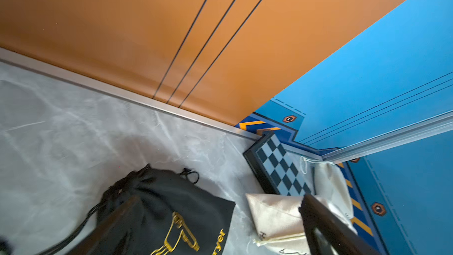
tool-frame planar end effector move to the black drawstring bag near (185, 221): Left by 0.060 metres; down by 0.189 metres.
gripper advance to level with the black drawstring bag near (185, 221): 0.104 metres.
